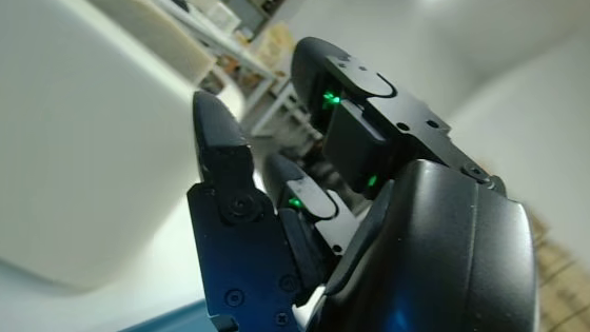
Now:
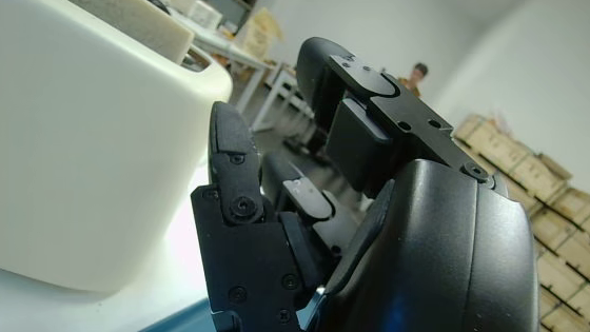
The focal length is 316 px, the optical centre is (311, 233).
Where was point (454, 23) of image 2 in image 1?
[460, 65]
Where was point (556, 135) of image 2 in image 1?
[542, 185]
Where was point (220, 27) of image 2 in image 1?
[237, 32]
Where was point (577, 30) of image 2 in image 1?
[574, 89]
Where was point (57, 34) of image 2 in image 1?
[92, 34]
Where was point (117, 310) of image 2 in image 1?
[99, 306]
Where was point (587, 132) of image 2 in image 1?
[571, 186]
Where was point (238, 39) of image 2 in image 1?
[252, 46]
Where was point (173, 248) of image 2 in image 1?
[163, 248]
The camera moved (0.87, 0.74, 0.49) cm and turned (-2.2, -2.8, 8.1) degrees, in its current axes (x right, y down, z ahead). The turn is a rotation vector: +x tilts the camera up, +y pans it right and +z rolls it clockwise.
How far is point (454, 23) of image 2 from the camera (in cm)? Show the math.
Same point in image 1: (460, 65)
Lens distortion: small
With the camera's turn undone = (460, 65) rotated by (2.2, 2.8, -8.1) degrees = (456, 23)
Disparity in x = 456 − 454 = 2 px, too small to triangulate
Depth by eye ≈ 382.5 cm
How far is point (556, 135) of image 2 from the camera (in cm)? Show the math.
Same point in image 1: (542, 185)
Lens distortion: small
With the camera's turn undone = (542, 185) rotated by (2.2, 2.8, -8.1) degrees = (558, 136)
Disparity in x = 558 − 556 = 2 px, too small to triangulate
Depth by eye ≈ 298.2 cm
